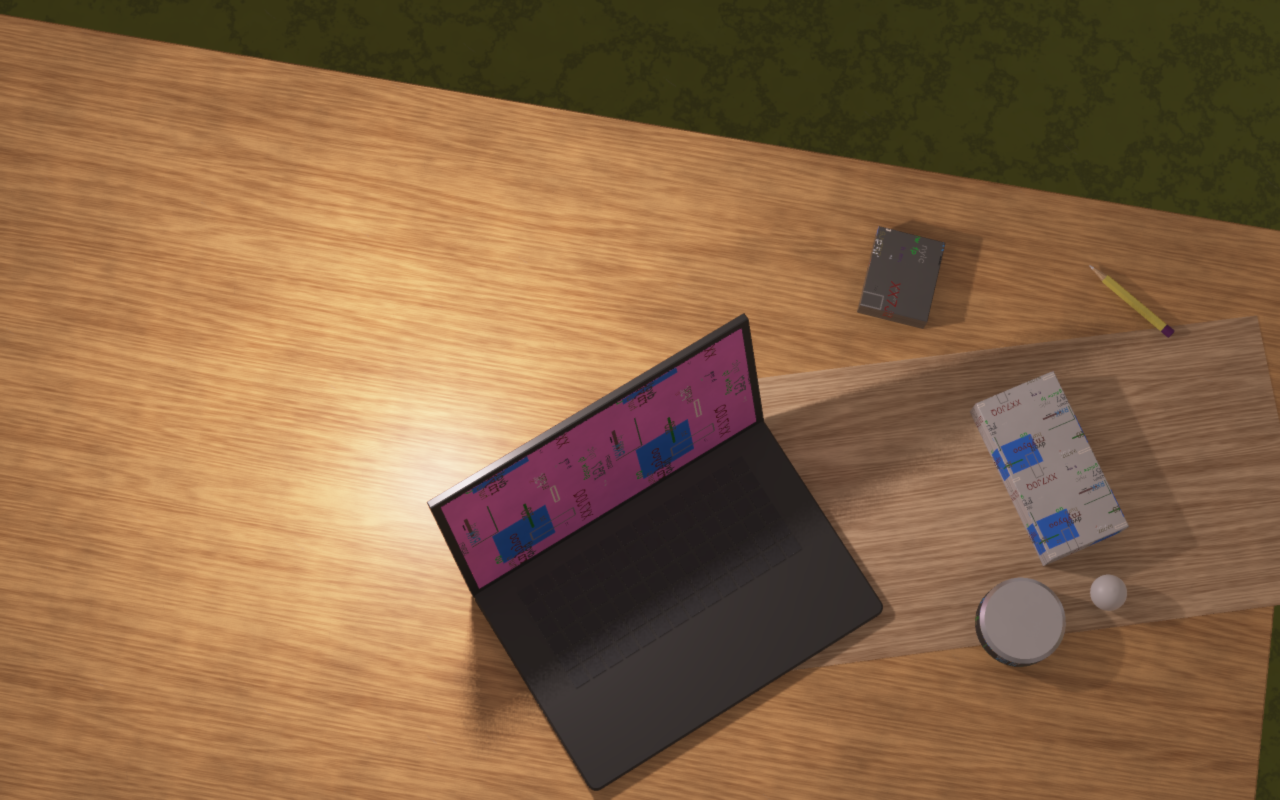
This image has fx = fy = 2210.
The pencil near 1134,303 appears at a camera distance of 7.5 feet.
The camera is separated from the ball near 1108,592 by 7.1 feet.
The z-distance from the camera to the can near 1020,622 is 7.1 feet.
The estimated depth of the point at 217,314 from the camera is 7.4 feet.
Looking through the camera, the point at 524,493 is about 6.8 feet away.
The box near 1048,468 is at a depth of 7.2 feet.
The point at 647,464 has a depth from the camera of 7.1 feet.
